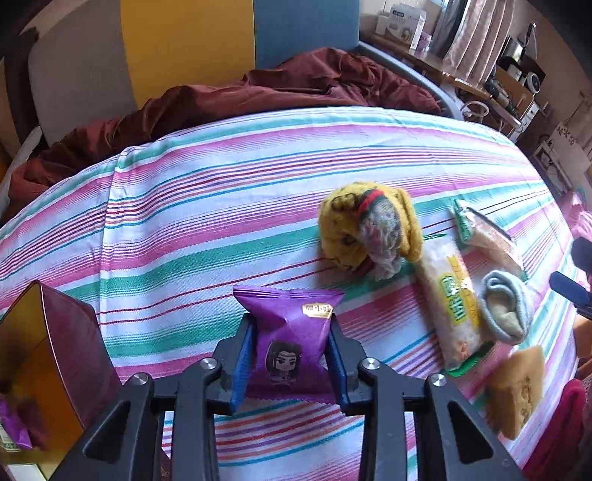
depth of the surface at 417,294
Around 14.7 centimetres
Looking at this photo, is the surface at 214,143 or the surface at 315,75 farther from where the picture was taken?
The surface at 315,75
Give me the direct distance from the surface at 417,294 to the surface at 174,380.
Around 15.6 centimetres
